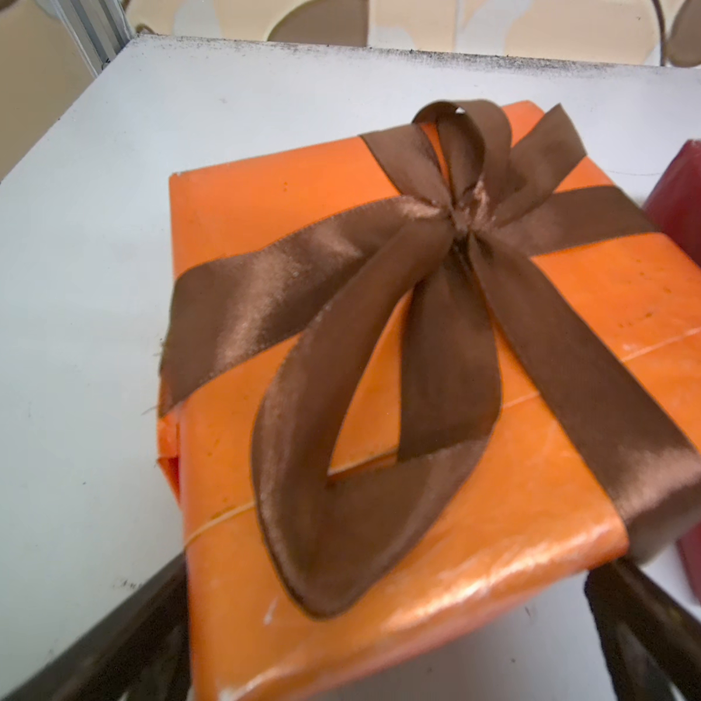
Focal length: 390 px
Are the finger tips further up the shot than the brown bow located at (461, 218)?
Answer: no
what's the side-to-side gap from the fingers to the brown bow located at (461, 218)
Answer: 18 millimeters to the right
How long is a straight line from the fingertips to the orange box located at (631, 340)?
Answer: 76 millimeters
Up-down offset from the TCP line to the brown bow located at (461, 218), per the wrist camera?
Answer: 68 millimeters up
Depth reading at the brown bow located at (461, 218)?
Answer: 116 millimeters
